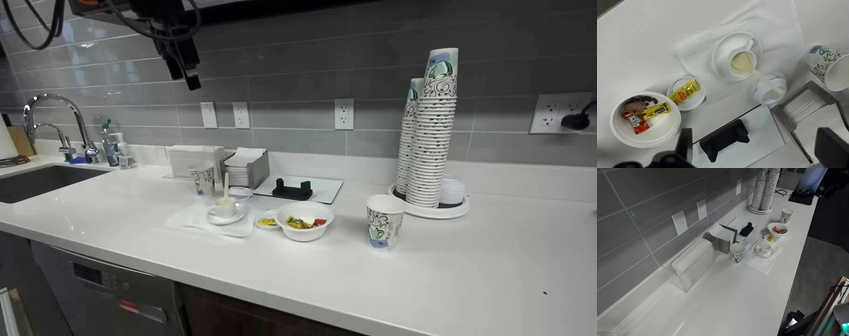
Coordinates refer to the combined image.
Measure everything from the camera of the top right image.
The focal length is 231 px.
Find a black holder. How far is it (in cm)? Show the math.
Location: (725, 138)
Opposite edges: (704, 152), (746, 128)
Apparent size = sqrt((746 - 704)^2 + (152 - 128)^2) = 48 px
Actual size: about 13.0 cm
Distance = focal length * actual size / apparent size = 231 * 13.0 / 48 = 62.6 cm
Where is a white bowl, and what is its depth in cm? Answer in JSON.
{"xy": [664, 128], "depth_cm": 56.2}
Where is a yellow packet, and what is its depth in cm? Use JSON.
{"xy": [656, 111], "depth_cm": 53.9}
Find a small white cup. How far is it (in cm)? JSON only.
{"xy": [741, 62], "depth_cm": 49.9}
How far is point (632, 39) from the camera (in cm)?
46.4
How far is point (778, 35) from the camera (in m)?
0.533
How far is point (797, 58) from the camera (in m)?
0.580
